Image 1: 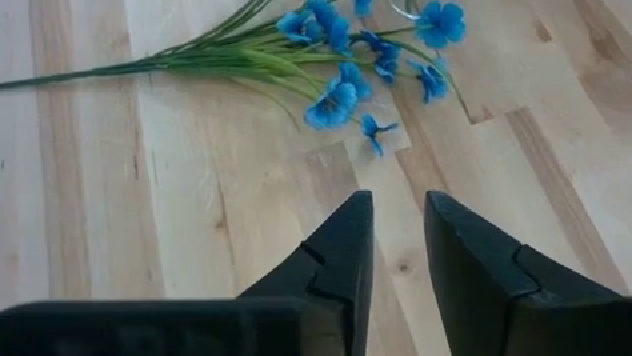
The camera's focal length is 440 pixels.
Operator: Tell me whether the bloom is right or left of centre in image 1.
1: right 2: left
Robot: 1
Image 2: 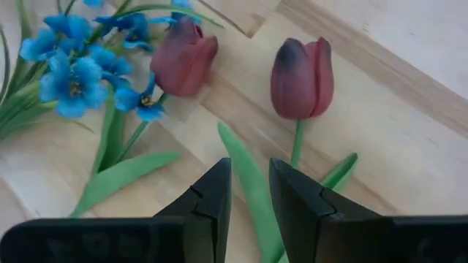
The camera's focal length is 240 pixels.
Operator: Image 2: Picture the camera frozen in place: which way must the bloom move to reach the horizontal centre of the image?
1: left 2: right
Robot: 2
